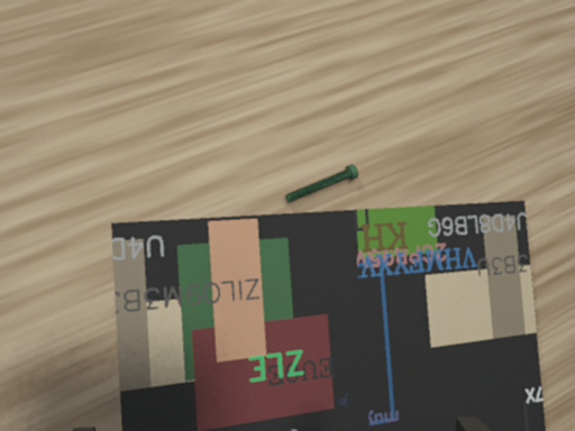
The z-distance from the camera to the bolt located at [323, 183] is 7.6 inches.
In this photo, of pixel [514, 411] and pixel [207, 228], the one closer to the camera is pixel [207, 228].
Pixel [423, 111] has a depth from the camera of 8.3 inches.
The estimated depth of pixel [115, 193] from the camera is 6.9 inches.
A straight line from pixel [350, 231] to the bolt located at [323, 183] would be 0.9 inches long.
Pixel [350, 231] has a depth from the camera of 7.4 inches.
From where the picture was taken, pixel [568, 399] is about 8.7 inches away.
